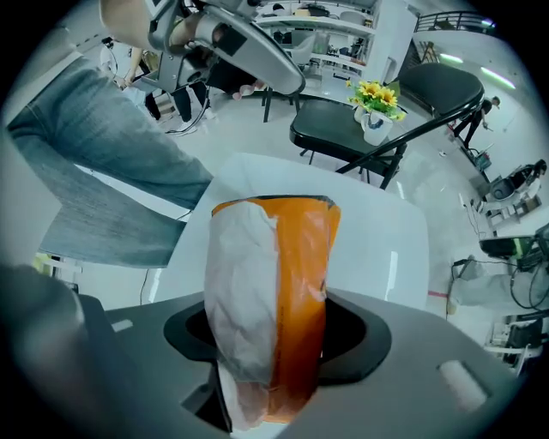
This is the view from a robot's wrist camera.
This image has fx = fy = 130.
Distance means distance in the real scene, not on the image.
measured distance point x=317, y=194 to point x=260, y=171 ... 12.5 cm
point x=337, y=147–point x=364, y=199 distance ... 21.2 cm
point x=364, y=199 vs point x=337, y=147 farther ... point x=337, y=147
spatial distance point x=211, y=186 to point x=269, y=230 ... 23.1 cm
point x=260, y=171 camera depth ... 25.7 cm
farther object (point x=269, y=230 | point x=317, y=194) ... point x=317, y=194
